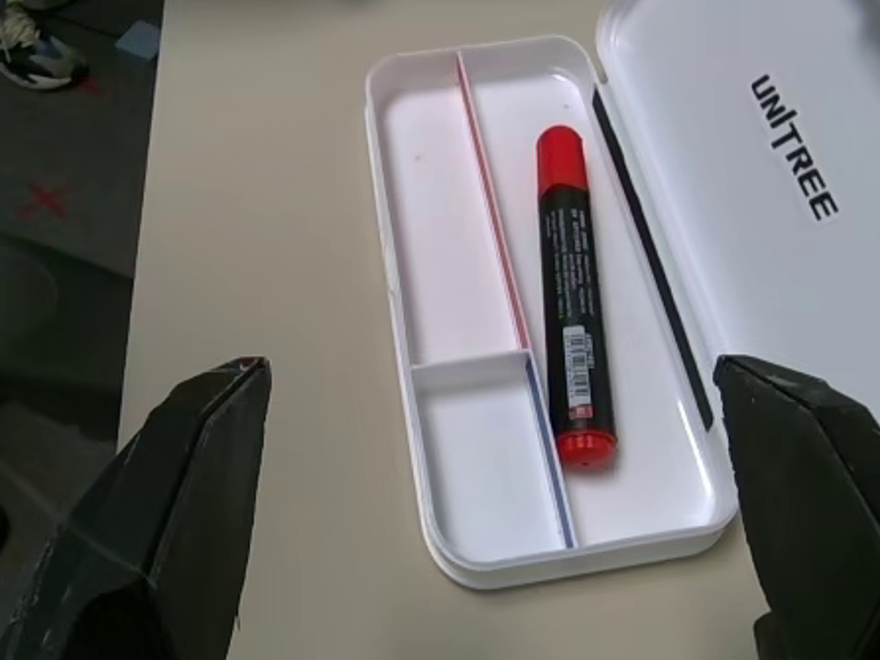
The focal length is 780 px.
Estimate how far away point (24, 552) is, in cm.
95.1
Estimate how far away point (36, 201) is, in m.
1.253
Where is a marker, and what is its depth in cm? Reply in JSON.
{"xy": [583, 414], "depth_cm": 21.8}
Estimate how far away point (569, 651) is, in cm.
20.0
